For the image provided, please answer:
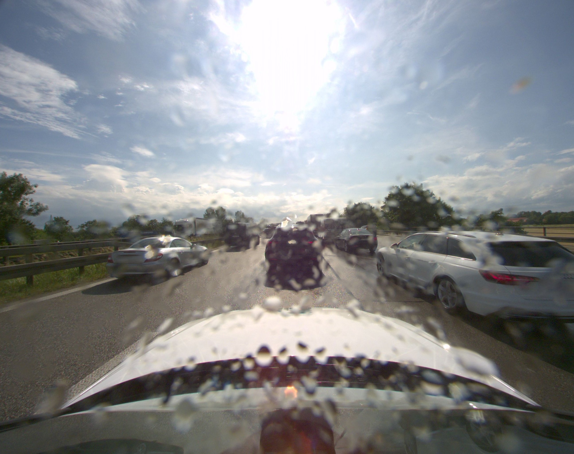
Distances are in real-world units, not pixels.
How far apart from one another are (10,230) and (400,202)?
49.8 metres

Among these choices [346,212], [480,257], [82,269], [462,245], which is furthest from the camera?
[346,212]

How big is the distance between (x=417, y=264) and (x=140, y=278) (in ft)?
23.0

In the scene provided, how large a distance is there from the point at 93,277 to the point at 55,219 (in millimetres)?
74448

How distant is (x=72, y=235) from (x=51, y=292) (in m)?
74.7

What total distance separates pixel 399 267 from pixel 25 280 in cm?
1026

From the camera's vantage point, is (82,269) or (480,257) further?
(82,269)

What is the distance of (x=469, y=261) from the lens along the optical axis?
3.45m

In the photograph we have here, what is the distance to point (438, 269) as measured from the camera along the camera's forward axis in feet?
13.1

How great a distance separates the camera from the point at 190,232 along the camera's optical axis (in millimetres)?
36767

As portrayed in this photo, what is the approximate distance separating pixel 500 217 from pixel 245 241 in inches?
1333

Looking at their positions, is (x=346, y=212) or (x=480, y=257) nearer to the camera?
(x=480, y=257)

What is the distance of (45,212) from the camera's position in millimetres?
25313

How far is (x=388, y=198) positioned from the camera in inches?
1532

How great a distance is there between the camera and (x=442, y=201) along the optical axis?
3645 cm

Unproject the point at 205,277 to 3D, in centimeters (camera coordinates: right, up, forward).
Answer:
(-272, -161, 682)

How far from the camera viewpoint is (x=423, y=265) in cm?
443

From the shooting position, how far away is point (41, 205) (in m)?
25.0

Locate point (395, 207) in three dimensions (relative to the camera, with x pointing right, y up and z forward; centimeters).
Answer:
(1872, 328, 3862)

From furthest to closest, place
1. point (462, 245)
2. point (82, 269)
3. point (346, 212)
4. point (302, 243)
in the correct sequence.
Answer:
point (346, 212) → point (82, 269) → point (302, 243) → point (462, 245)

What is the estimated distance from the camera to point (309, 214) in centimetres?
4297

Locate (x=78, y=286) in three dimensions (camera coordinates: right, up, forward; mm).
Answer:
(-6011, -1690, 6071)
